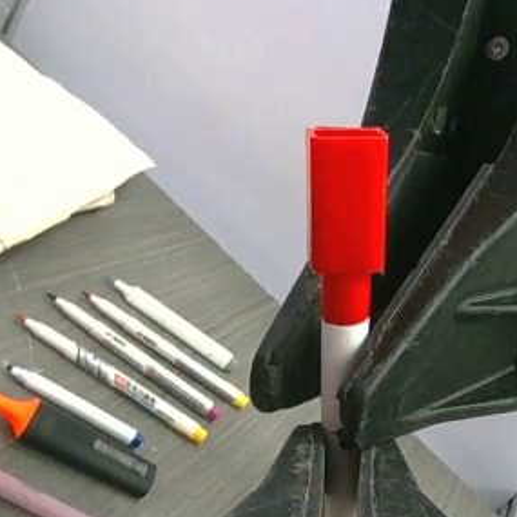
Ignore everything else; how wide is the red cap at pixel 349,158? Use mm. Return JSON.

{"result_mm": 13}

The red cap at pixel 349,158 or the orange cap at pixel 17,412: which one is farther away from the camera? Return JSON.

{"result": "orange cap"}

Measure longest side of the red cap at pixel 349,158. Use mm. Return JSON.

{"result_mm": 34}

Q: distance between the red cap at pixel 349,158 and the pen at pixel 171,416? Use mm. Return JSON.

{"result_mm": 356}

